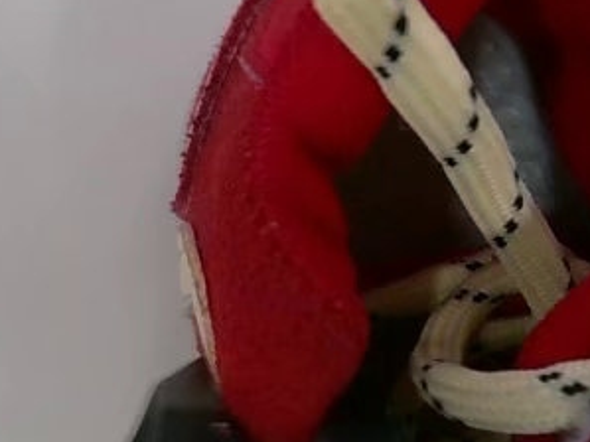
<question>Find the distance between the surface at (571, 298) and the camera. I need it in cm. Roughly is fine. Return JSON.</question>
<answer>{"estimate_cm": 7}</answer>
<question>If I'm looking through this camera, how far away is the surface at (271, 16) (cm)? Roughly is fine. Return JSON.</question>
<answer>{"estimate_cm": 7}</answer>
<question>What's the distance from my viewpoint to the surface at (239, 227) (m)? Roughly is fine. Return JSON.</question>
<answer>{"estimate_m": 0.07}</answer>
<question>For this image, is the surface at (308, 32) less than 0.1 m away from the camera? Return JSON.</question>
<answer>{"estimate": true}</answer>
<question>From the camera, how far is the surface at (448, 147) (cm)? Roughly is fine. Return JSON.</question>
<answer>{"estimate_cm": 7}</answer>
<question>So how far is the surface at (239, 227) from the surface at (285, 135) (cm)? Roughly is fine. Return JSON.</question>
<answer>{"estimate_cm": 1}</answer>
